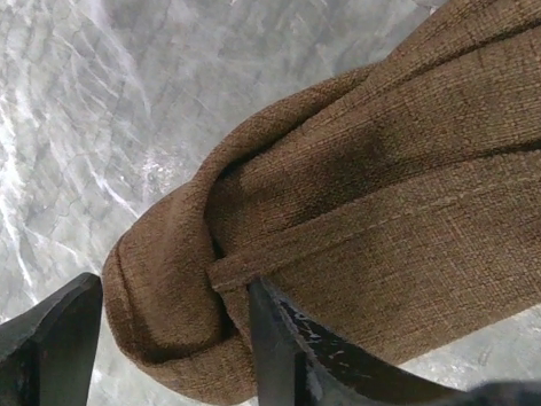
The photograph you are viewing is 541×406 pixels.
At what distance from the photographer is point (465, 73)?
0.130 meters

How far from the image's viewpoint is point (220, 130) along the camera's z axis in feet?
0.564

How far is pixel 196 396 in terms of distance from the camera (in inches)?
6.22

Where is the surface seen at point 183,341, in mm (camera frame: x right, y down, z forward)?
(-27, 43, 152)

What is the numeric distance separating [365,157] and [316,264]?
33 mm

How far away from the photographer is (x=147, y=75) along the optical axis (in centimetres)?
17.3

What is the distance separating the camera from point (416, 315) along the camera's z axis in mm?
146

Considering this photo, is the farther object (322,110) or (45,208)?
(45,208)

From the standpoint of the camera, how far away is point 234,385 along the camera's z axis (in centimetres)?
15.7

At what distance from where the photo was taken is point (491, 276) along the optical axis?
140mm

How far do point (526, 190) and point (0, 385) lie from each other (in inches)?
4.93

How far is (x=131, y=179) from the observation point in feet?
0.608

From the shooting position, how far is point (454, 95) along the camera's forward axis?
13.2 cm

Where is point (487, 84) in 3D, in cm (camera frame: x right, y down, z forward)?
(5.2, -2.8, 13.0)

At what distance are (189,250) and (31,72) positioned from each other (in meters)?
0.104

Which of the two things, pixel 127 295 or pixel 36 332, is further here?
pixel 127 295

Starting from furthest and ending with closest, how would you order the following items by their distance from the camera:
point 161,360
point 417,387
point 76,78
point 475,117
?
point 76,78 > point 161,360 > point 475,117 > point 417,387

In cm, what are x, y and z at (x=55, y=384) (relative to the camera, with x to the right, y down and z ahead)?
(-4.4, 3.7, 9.5)

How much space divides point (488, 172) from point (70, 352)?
0.363 ft

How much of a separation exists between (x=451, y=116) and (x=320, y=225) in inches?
1.68

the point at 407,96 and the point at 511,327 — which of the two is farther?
the point at 511,327

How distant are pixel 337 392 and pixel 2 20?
0.618 ft

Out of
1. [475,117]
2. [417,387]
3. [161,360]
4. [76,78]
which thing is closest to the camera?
[417,387]
